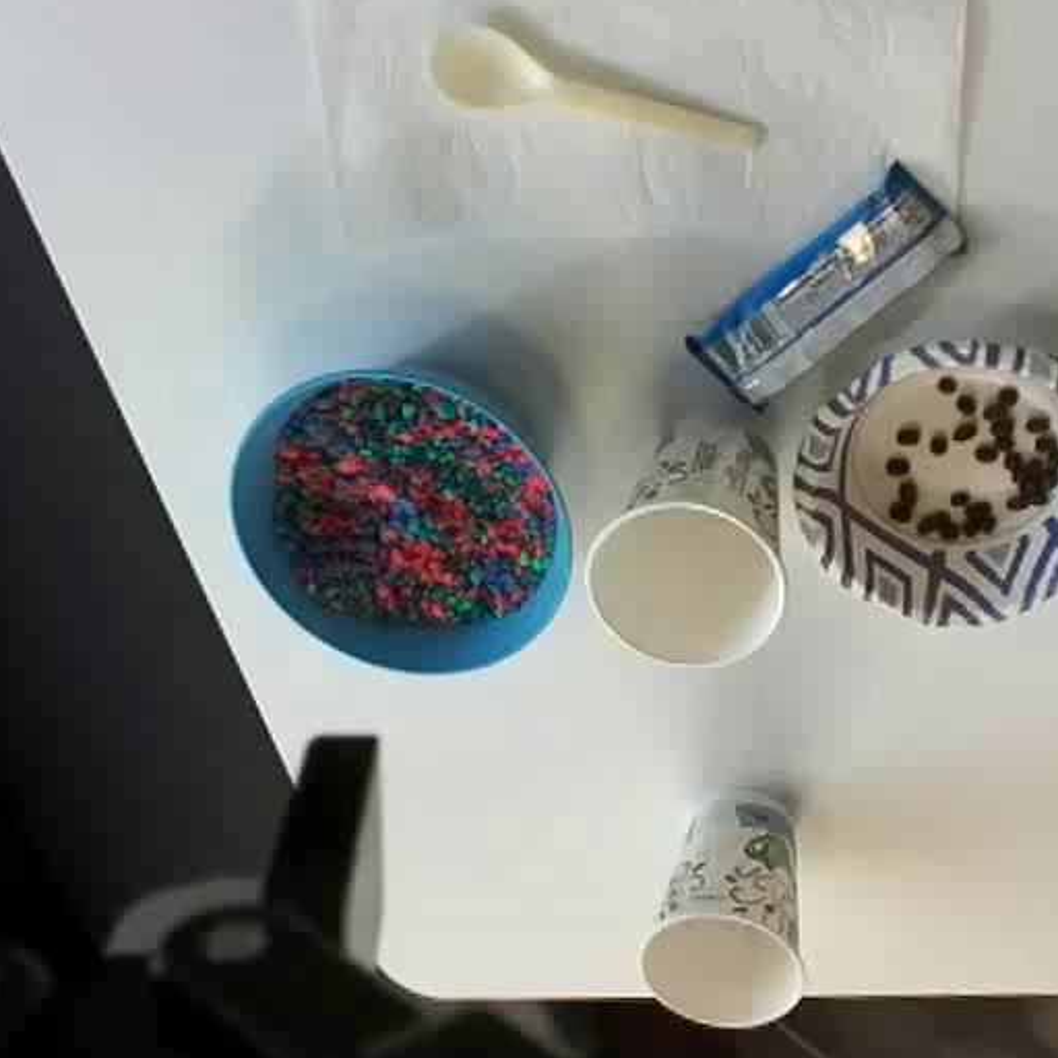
* **the cup at 722,947 physical width:** 7.5 cm
* **est. length of the cup at 722,947:** 12.5 cm
* **the cup at 722,947 depth estimate:** 84.4 cm
